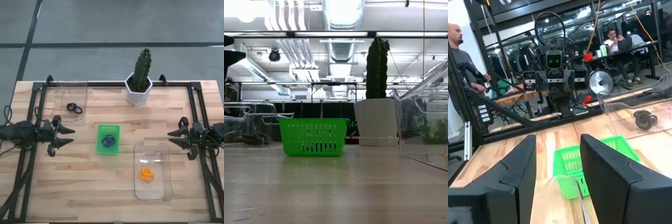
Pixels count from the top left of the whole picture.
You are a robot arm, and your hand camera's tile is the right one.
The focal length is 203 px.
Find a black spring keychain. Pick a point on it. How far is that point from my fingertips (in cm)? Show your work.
Where the fingertips would meet: at (562, 145), depth: about 10.9 cm
Black spring keychain: at (646, 118), depth: about 50.9 cm
Forward = object depth - fingertip depth = 50.9 - 10.9 = 40.0 cm
Right of the fingertips: about 25.0 cm
Down from the fingertips: about 0.1 cm
Distance = sqrt(forward^2 + right^2 + down^2) = sqrt(40.0^2 + 25.0^2 + 0.1^2) = 47.2 cm
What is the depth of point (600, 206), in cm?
8.1
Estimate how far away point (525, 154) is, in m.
0.079
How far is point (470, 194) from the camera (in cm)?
3.4
